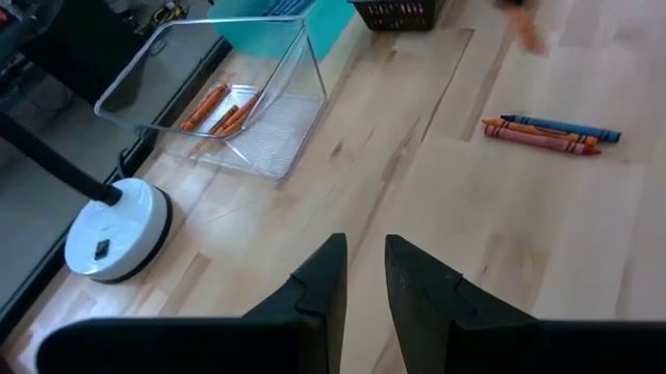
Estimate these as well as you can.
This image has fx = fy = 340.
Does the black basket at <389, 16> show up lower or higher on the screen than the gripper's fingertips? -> Higher.
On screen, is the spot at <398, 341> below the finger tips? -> Yes.
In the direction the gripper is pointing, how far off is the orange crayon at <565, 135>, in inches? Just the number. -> 7.4
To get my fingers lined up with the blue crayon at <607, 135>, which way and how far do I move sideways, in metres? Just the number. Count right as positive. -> +0.212
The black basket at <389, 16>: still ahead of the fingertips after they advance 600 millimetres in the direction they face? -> No.
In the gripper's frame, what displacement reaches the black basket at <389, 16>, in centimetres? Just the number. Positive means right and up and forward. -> [+5.4, +11.5, +35.9]
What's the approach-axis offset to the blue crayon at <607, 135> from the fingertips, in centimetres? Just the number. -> 17.8
